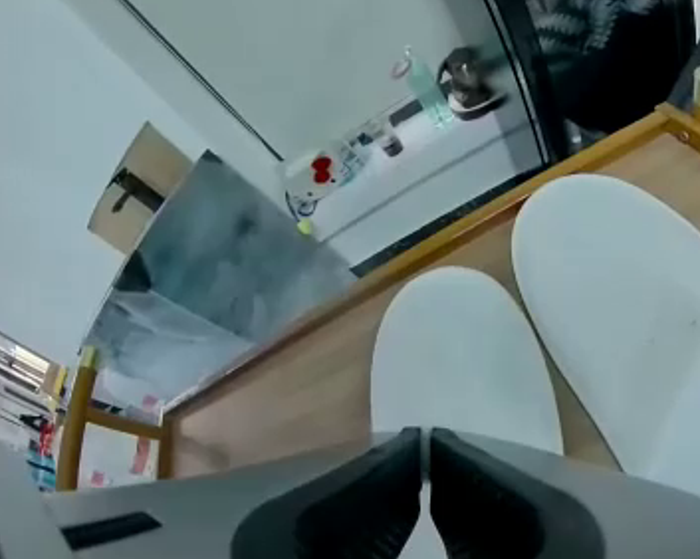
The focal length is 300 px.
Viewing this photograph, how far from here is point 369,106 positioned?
1.015 m

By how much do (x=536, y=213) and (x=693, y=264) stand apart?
0.317 ft

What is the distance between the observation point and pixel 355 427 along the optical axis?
194mm

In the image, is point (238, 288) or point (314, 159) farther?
point (314, 159)

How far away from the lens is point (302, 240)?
1099 millimetres

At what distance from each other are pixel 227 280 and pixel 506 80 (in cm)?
77.7

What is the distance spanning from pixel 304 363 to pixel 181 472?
251 mm

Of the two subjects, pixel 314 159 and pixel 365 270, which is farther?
pixel 365 270

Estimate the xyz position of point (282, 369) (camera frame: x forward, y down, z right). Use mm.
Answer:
(273, 82, -63)

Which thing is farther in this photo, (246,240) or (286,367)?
(246,240)

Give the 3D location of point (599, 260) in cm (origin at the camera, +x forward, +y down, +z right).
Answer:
(12.6, -1.1, 13.5)

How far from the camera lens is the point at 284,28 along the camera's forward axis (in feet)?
2.704

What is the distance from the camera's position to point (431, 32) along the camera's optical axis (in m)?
0.801

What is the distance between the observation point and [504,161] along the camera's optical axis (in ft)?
3.015

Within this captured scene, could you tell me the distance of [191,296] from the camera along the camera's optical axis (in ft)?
2.108

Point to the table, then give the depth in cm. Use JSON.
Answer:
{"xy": [270, 371], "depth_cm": 28.4}

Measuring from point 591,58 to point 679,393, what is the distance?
0.729m

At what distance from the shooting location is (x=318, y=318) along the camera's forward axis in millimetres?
256
